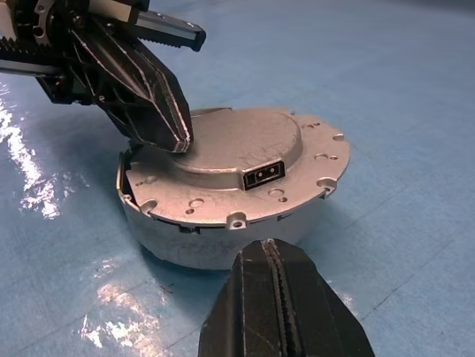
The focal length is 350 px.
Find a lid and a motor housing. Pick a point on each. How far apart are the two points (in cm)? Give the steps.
Lid: pixel (231, 164), depth ≈ 13.2 cm
Motor housing: pixel (213, 235), depth ≈ 12.0 cm
Gap in the image plane ≈ 2.7 cm
Depth gap = 13.2 − 12.0 = 1.2 cm
Straight-line distance = √(gap in the image plane² + depth gap²) = √(2.7² + 1.2²) = 3.0 cm
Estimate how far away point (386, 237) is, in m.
0.17
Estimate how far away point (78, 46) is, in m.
0.15
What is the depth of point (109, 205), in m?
0.20
